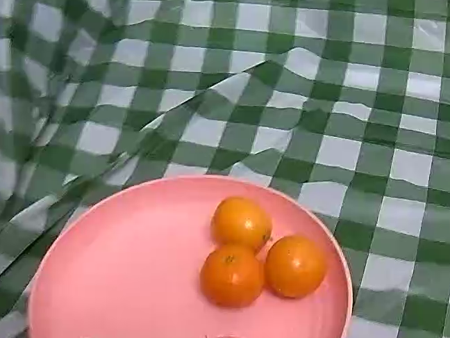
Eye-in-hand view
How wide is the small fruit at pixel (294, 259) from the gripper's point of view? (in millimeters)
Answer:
37 mm
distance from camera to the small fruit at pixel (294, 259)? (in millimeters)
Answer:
310 mm
